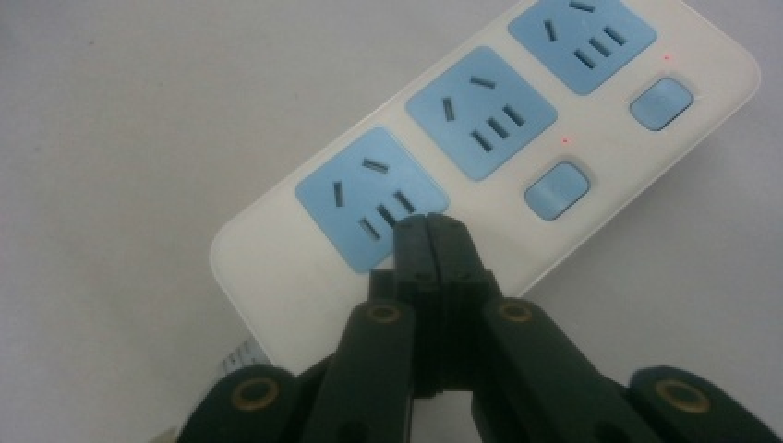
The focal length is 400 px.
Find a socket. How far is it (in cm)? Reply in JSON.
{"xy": [479, 109], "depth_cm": 12.1}
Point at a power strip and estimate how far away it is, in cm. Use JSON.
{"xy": [545, 122], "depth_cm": 11.8}
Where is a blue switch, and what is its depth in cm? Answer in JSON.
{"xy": [553, 194], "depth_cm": 11.3}
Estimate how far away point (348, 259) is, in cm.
11.2
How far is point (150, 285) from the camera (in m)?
0.145
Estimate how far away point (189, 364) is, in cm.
13.7
